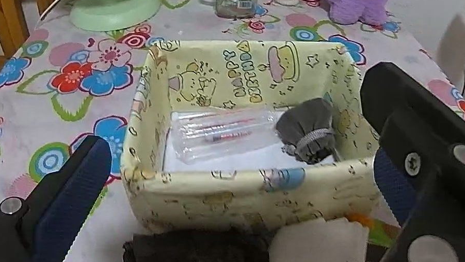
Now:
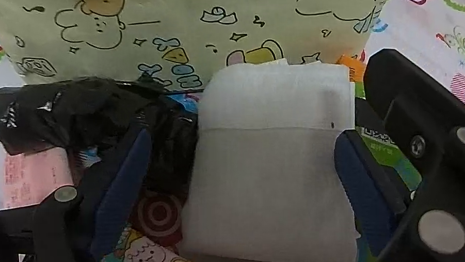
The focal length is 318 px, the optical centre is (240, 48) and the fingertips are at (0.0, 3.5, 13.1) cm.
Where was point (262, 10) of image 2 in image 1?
[313, 199]
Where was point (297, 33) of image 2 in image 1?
[332, 206]
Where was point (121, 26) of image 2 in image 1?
[225, 208]
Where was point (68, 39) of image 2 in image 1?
[189, 213]
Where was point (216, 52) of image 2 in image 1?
[280, 218]
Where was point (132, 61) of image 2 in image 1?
[227, 222]
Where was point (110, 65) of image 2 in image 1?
[212, 223]
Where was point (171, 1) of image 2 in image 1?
[260, 198]
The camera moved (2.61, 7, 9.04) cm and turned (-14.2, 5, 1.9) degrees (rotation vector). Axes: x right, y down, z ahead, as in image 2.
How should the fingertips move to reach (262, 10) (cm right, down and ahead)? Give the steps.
Match in image 1: (313, 199)
Lens distortion: too large to triangulate
Depth by eye ~ 14.0 cm
Right of the camera = (x - centre x) * depth / focal length = (262 - 240) * 14.0 / 318 = 1.0 cm
Down from the camera = (y - centre y) * depth / focal length = (10 - 48) * 14.0 / 318 = -1.7 cm
From the fingertips = (right, down, depth) - fingertips = (1.0, -1.7, 14.0) - (0.0, 3.5, 13.1) = (1.0, -5.2, 0.9) cm
If I closed now, would that point be between the fingertips? no
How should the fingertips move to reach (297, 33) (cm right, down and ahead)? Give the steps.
Match in image 1: (332, 206)
Lens distortion: too large to triangulate
Depth by eye ~ 15.6 cm
Right of the camera = (x - centre x) * depth / focal length = (297 - 240) * 15.6 / 318 = 2.8 cm
Down from the camera = (y - centre y) * depth / focal length = (33 - 48) * 15.6 / 318 = -0.7 cm
From the fingertips = (right, down, depth) - fingertips = (2.8, -0.7, 15.6) - (0.0, 3.5, 13.1) = (2.8, -4.2, 2.5) cm
If I closed now, would that point be between the fingertips? no
